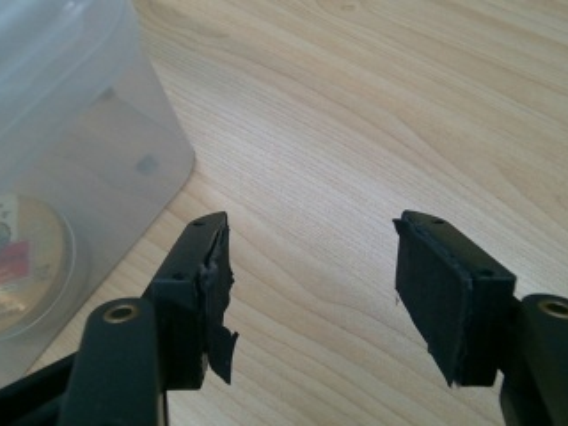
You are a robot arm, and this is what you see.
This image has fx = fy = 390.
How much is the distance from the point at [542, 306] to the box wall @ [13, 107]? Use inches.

5.5

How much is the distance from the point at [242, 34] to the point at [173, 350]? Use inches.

9.4

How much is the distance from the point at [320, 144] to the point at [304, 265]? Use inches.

2.8

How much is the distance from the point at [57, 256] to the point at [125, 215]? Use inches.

1.4

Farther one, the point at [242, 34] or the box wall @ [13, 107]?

point at [242, 34]

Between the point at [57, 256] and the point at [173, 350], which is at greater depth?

point at [57, 256]

